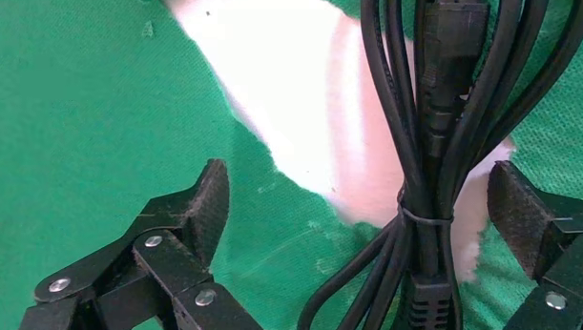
Seen from the camera, point (553, 143) lies at a depth of 13.9 centimeters.
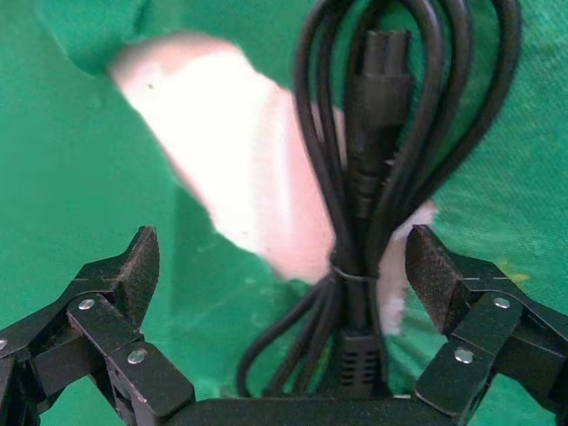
Seen from the camera, point (158, 185) lies at a depth of 19.3 centimeters.
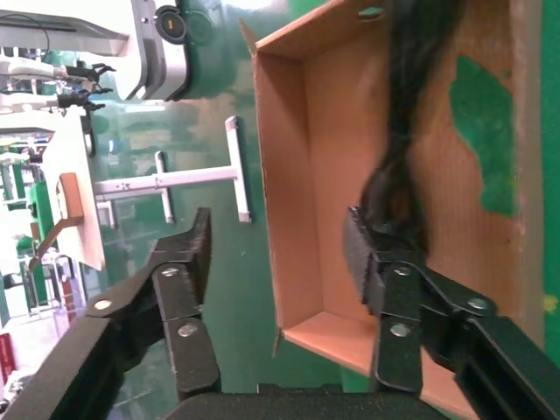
Seen from the camera, point (533, 39) lies at a depth of 20.1 centimeters.
